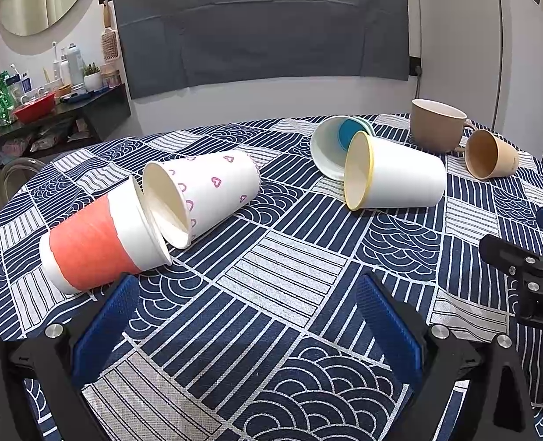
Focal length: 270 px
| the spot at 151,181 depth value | 21.3cm |
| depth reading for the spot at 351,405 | 12.0cm |
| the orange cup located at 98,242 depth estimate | 15.3cm |
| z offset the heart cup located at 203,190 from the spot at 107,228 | 4.5cm |
